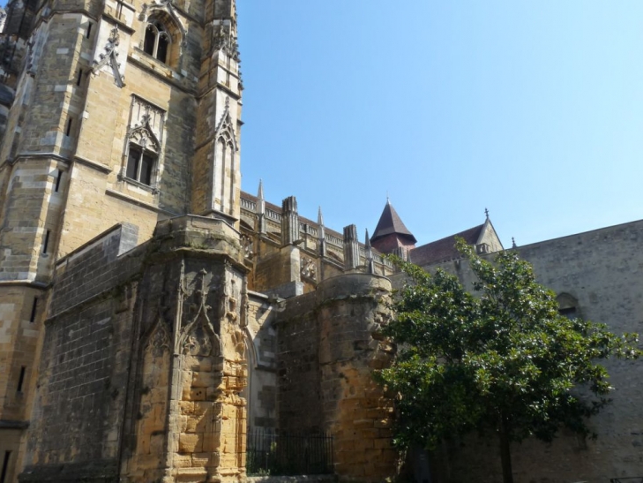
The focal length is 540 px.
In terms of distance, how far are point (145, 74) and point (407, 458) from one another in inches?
573

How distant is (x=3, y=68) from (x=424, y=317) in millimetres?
17598

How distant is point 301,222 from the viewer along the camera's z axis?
38.2 metres

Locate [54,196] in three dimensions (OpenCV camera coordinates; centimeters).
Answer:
(-693, -117, 1407)

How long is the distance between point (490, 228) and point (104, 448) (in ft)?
134

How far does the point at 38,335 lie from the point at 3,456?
2.60 m

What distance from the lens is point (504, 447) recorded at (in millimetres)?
11456

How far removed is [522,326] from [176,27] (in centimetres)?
1651

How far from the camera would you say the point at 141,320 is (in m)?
9.29

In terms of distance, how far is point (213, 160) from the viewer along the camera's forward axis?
1787 centimetres

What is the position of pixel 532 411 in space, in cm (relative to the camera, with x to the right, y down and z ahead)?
(410, 329, 1055)

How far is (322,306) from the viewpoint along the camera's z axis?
12.7m

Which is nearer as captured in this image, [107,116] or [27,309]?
[27,309]

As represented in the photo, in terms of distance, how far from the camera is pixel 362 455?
11047mm

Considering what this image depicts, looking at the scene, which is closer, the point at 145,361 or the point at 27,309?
the point at 145,361

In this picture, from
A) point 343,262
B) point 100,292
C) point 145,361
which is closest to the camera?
point 145,361

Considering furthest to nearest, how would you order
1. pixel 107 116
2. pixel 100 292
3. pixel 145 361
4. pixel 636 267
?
1. pixel 107 116
2. pixel 636 267
3. pixel 100 292
4. pixel 145 361

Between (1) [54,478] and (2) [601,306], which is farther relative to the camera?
(2) [601,306]

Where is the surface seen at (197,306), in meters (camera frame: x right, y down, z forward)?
(-2.07, 1.09, 9.04)

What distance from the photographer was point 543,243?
14.8 m

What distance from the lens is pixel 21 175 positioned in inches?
555

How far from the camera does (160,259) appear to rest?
9560 mm

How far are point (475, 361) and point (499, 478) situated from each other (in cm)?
437
